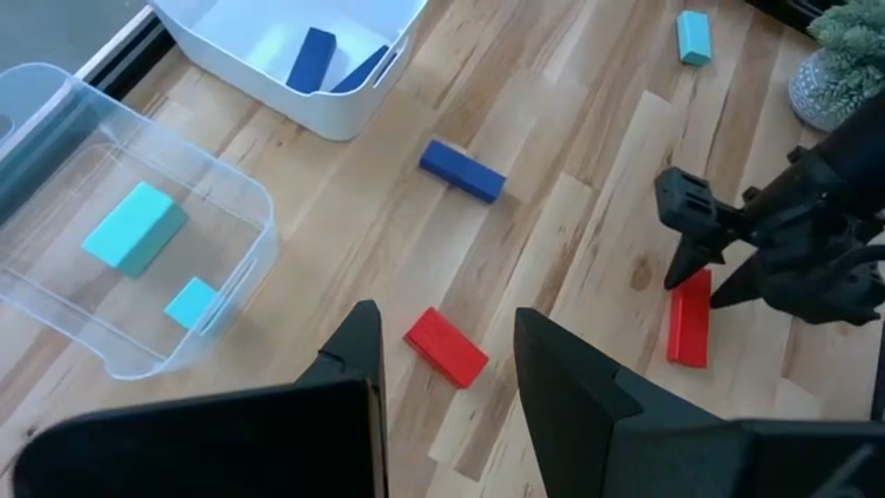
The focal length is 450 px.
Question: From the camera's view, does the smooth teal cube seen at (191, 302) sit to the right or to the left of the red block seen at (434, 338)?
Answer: Left

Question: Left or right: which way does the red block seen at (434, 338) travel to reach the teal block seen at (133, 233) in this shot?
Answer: Left

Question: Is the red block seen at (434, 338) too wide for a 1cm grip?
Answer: Yep

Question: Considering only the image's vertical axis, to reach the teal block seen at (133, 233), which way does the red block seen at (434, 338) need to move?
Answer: Up

